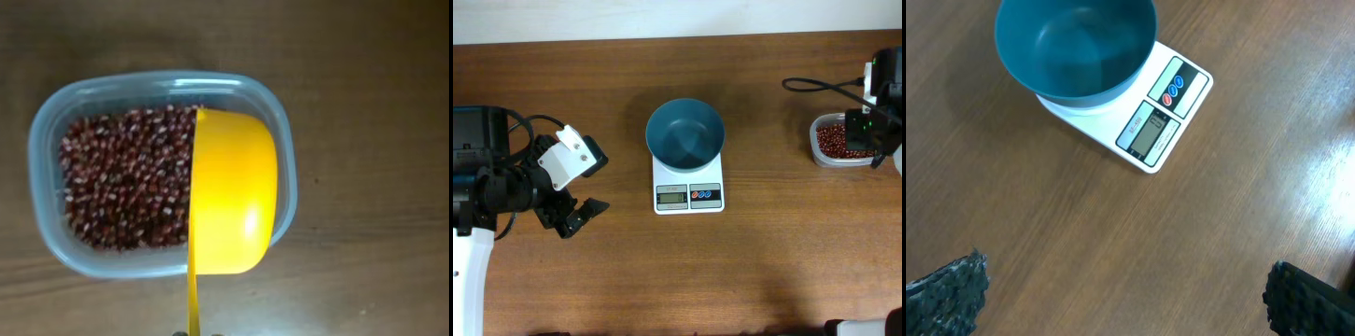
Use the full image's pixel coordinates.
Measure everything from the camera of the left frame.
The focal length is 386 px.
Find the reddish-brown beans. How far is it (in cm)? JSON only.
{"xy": [124, 177], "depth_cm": 25.7}
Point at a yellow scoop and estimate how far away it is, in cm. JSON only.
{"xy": [232, 188], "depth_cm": 12.4}
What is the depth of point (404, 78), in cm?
36.6
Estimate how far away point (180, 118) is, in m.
0.254
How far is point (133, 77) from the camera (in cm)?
22.5
